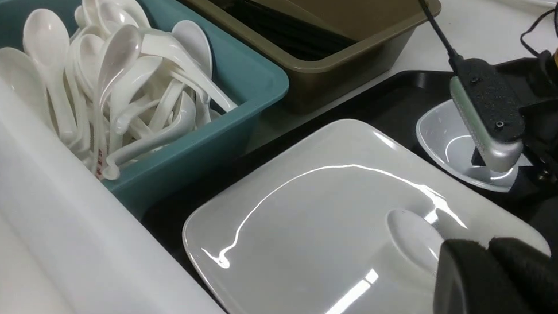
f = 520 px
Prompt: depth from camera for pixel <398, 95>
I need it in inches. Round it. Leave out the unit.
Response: 24

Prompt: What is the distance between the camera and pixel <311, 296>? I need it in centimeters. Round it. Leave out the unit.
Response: 40

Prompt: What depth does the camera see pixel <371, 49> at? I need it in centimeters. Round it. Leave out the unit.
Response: 52

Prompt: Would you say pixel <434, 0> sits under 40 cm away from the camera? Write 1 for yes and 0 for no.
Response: 0

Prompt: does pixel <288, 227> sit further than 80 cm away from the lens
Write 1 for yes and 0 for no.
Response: 0

